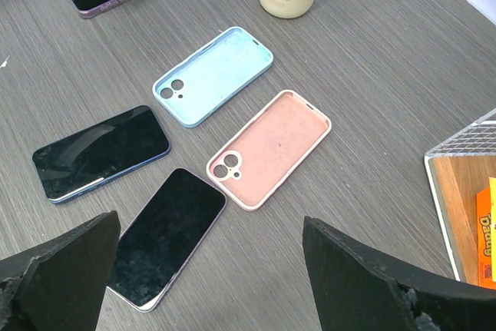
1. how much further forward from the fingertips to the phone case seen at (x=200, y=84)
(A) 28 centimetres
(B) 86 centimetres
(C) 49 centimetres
(A) 28 centimetres
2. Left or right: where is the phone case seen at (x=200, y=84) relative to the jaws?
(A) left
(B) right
(A) left
